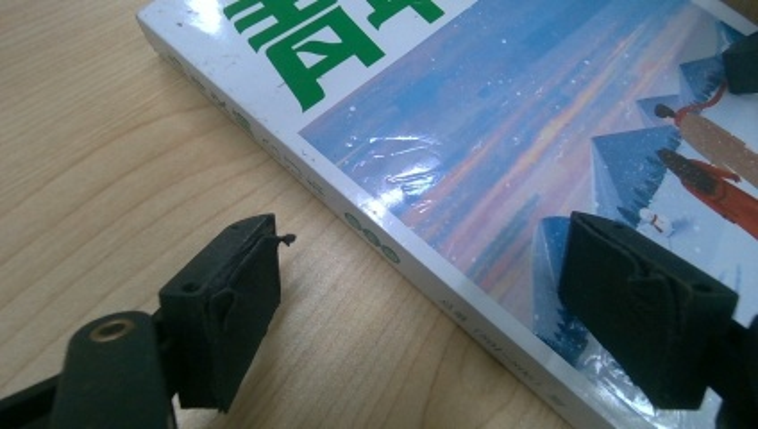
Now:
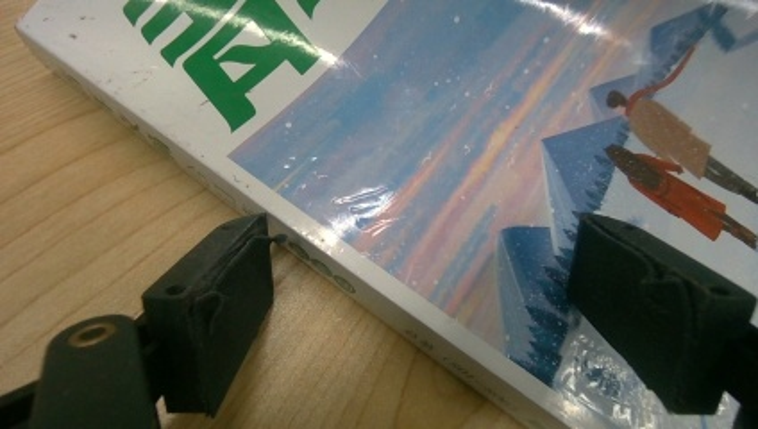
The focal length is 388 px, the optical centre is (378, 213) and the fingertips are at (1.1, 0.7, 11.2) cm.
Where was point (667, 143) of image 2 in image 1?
[722, 154]
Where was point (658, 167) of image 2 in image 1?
[714, 173]
